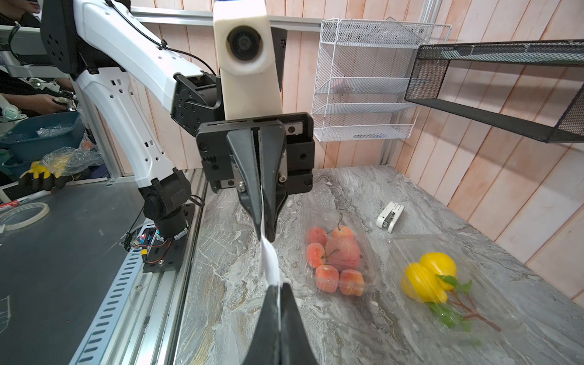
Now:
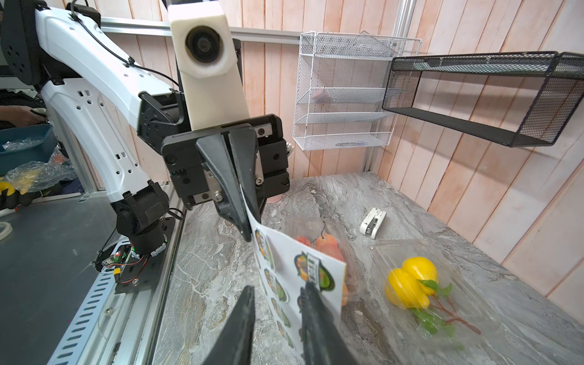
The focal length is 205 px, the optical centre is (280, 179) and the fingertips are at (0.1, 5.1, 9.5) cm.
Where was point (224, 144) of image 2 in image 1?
[252, 141]
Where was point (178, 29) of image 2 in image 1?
[220, 28]
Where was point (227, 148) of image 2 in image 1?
[254, 146]
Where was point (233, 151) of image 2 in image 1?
[260, 149]
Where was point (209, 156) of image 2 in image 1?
[237, 151]
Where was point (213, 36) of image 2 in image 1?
[254, 35]
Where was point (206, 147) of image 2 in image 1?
[235, 142]
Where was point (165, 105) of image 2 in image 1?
[200, 86]
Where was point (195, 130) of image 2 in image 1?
[229, 120]
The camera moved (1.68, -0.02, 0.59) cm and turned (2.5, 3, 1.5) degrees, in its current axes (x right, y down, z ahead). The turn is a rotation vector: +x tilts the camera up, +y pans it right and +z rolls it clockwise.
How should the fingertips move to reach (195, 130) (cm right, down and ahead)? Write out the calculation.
Same point in image 1: (229, 120)
Lens distortion: small
Corrected for the turn = (229, 120) rotated by (-2.5, -3, -1.5) degrees = (217, 130)
Disparity in x = 217 − 195 = 22 px
Pixels from centre = 217 − 280 = -63 px
Depth = (focal length × move right − pixels from centre × move ahead) ÷ disparity = (205 × 1.68 − (-63) × 0.59) ÷ 22 = (344.4 − (-37.17)) ÷ 22 = 381.57 ÷ 22 = 17.3 cm
Right of the camera ≈ -7.2 cm
Down from the camera ≈ -3.9 cm
Offset = (right, down, depth) − fingertips = (-7.2, -3.9, 17.3) − (0.1, 5.1, 9.5) = (-7.3, -9.0, 7.8) cm
If I closed now, would that point be between the fingertips? no
